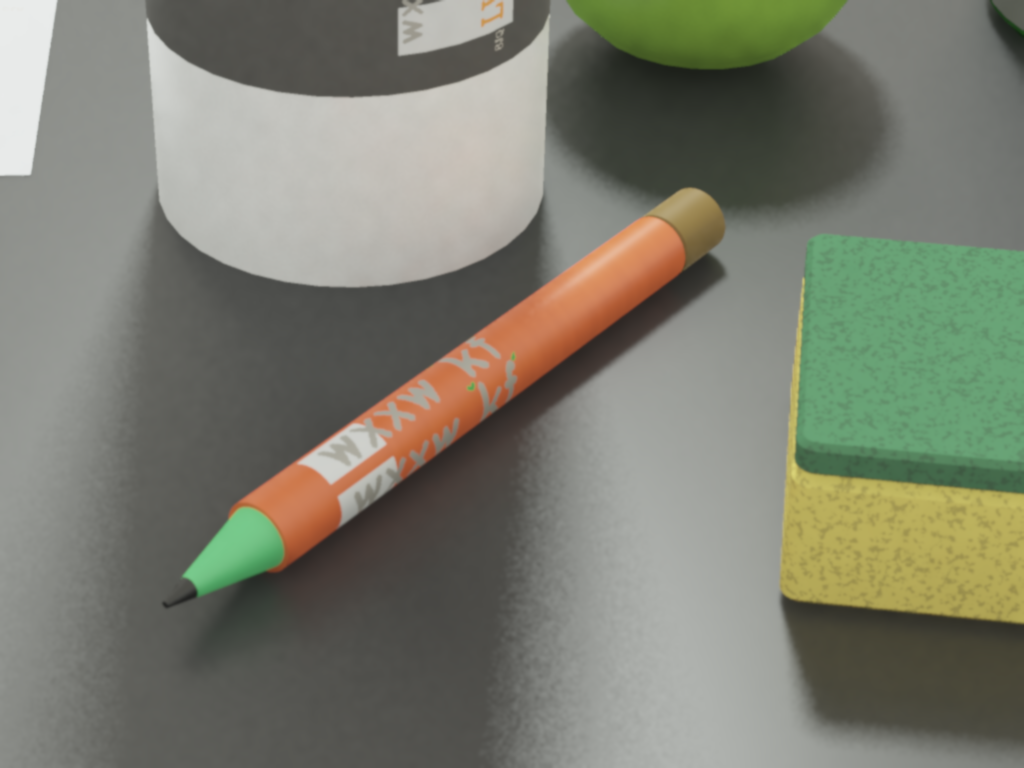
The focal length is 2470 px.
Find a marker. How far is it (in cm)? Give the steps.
Location: (452, 396)
Opposite edges: (418, 375), (462, 434)
Span in pixels = sqrt((462 - 418)^2 + (434 - 375)^2) = 74 px
Physical span: about 1.2 cm
Distance = focal length * physical span / span in pixels = 2470 * 1.2 / 74 = 40.1 cm
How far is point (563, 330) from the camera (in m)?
0.432
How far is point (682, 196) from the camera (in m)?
0.464
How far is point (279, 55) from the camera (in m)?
0.432
